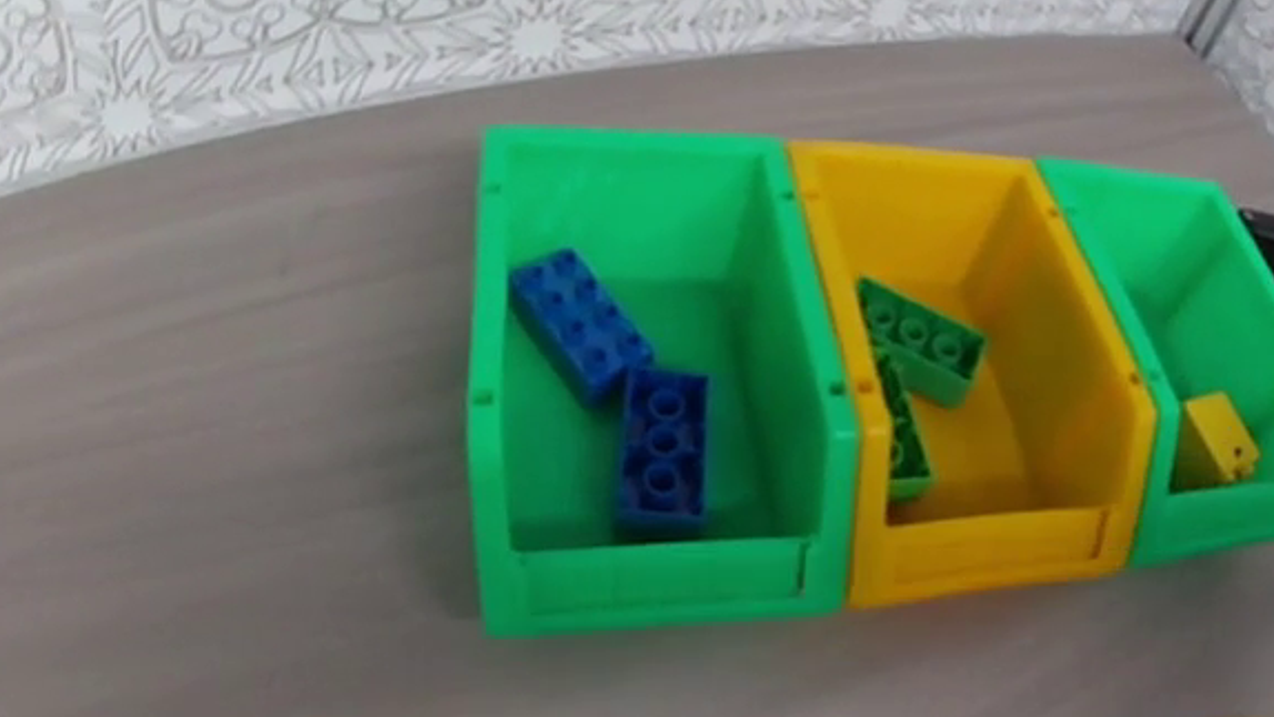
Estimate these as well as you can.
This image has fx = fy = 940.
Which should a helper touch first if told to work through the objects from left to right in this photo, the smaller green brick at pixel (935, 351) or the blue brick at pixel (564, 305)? the blue brick
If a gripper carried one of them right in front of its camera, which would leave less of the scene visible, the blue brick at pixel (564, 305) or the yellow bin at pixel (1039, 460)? the yellow bin
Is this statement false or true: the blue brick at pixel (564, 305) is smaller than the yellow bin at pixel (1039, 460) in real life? true
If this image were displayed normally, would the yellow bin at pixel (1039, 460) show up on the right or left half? right
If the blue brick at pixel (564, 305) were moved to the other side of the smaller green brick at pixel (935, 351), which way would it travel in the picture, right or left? right
